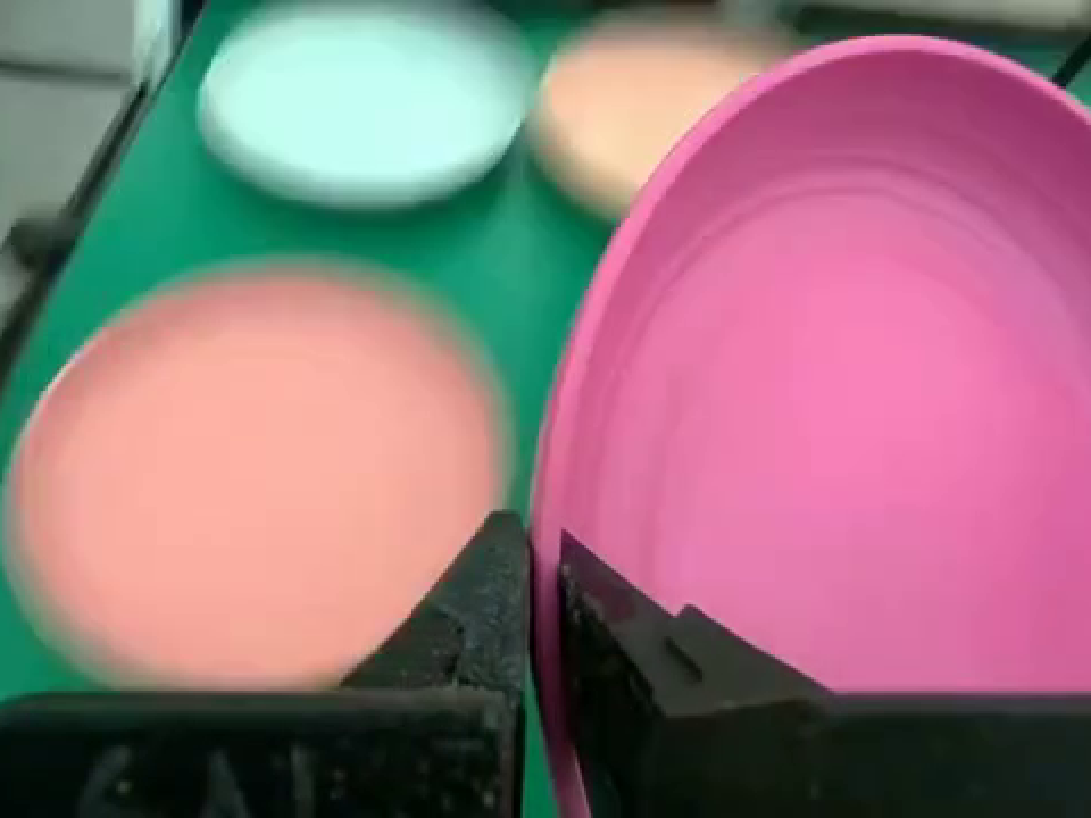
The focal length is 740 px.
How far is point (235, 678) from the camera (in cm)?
26.1
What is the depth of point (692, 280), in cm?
13.6
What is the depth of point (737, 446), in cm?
13.7
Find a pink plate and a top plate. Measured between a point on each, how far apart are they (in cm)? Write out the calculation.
Pink plate: pixel (860, 446), depth ≈ 14.6 cm
Top plate: pixel (369, 92), depth ≈ 45.2 cm
Offset in the image plane ≈ 24.3 cm
Depth offset = 45.2 - 14.6 = 30.6 cm
Straight-line distance = √(offset in the image plane² + depth offset²) = √(24.3² + 30.6²) = 39.1 cm
